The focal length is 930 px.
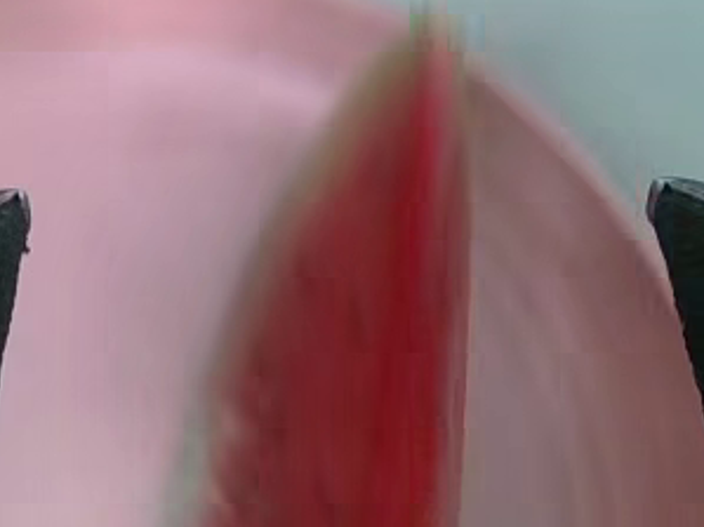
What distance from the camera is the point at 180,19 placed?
7.11 inches

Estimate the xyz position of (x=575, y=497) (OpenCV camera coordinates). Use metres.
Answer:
(0.037, 0.039, 0.164)

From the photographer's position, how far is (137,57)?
18.3 cm

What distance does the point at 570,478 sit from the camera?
165 millimetres

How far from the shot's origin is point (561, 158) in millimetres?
167

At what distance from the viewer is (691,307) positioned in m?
0.100

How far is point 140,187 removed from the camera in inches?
6.94

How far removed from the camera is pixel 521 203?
168 mm

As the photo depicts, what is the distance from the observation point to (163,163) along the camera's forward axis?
0.178 m

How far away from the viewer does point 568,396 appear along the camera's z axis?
0.167 m
